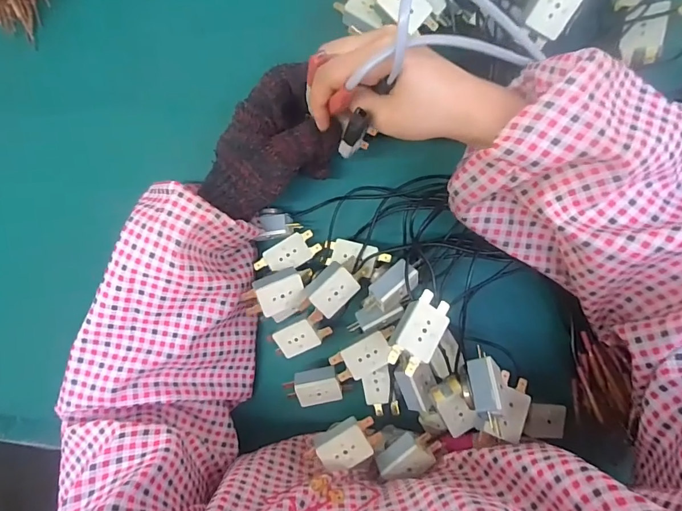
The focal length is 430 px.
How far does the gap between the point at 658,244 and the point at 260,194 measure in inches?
10.49

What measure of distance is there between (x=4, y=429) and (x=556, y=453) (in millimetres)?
512

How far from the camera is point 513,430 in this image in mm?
328

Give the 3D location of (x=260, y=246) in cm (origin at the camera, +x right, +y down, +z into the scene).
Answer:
(-7.6, -0.8, 39.4)

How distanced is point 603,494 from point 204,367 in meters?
0.28

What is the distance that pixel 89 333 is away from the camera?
1.025 ft

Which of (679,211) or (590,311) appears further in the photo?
(590,311)

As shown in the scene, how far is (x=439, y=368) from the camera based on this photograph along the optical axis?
35.6 centimetres

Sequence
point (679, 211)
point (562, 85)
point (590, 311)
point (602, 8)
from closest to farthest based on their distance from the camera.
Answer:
point (562, 85), point (679, 211), point (590, 311), point (602, 8)

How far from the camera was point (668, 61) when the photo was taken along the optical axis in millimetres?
351

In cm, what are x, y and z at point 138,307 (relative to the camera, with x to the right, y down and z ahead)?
(-15.5, 4.0, 31.7)

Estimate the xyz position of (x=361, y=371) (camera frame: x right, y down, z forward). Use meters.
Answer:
(0.015, 0.094, 0.348)

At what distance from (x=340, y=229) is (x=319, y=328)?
9.3cm

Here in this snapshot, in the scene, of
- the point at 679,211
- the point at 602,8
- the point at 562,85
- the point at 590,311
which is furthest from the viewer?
the point at 602,8

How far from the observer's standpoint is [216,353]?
36.5cm

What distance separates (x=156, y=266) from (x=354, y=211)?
0.18 m

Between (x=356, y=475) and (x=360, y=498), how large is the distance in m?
0.03

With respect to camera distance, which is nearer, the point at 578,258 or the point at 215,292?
the point at 578,258

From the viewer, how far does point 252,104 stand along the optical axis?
32.7 centimetres

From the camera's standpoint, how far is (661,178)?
0.29m

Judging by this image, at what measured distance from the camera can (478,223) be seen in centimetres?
31.4

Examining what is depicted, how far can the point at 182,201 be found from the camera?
1.026 feet

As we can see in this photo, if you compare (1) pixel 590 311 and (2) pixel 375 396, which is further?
(2) pixel 375 396
